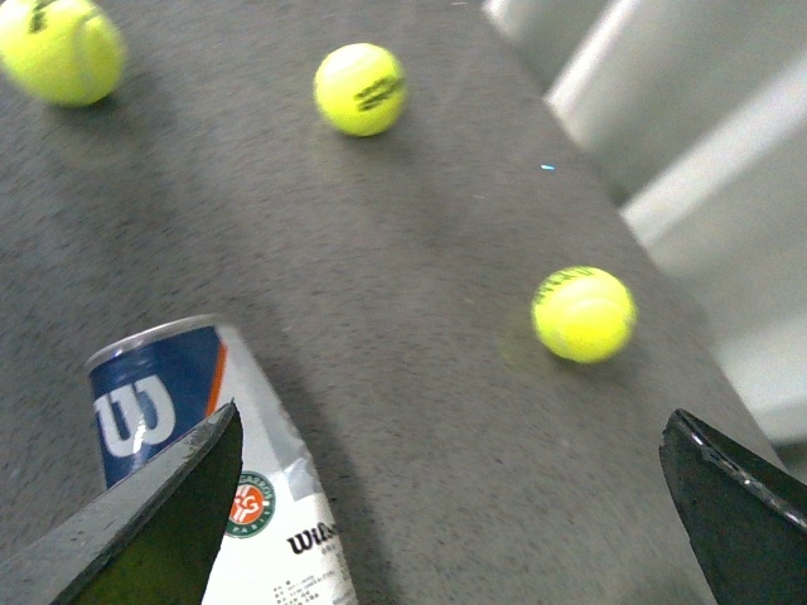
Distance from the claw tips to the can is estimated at 17.8 centimetres.
